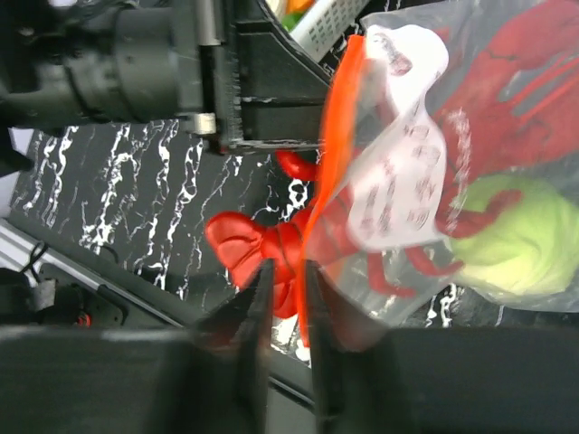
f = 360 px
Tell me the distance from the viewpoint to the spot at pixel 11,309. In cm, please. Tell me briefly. The spot at pixel 11,309 sits 40.9 centimetres from the camera.
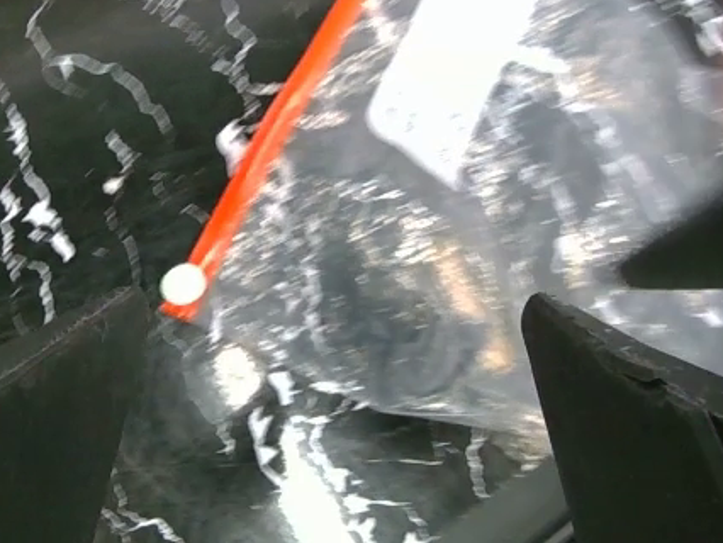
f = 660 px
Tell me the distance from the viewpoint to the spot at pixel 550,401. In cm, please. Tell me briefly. The spot at pixel 550,401 sits 12.6 centimetres from the camera.
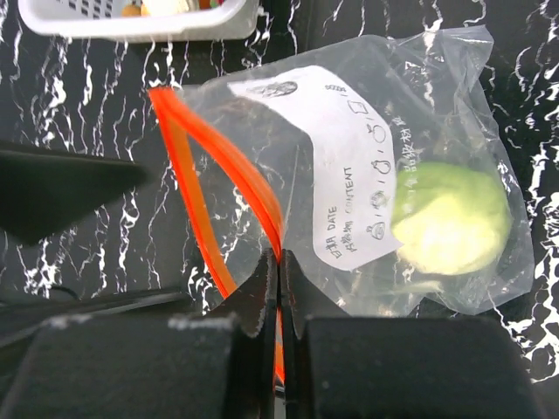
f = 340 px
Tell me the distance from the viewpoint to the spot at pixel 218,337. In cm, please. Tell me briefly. The spot at pixel 218,337 sits 3.4 centimetres from the camera.
